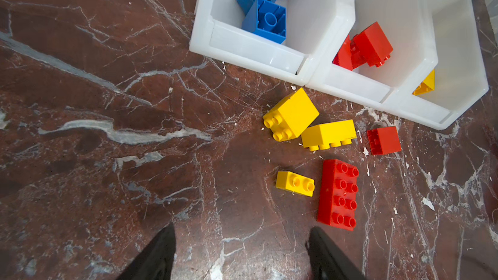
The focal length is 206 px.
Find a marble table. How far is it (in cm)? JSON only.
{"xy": [77, 99], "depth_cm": 16.1}
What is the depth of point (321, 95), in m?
0.259
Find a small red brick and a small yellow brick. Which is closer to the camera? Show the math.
Small red brick: pixel (384, 140), depth ≈ 26.3 cm
Small yellow brick: pixel (295, 183), depth ≈ 19.7 cm
Comparison: 19.7 < 26.3
Closer to the camera: small yellow brick
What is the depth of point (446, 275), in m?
0.281
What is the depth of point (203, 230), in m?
0.178
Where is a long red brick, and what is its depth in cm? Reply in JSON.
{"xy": [337, 195], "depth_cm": 21.6}
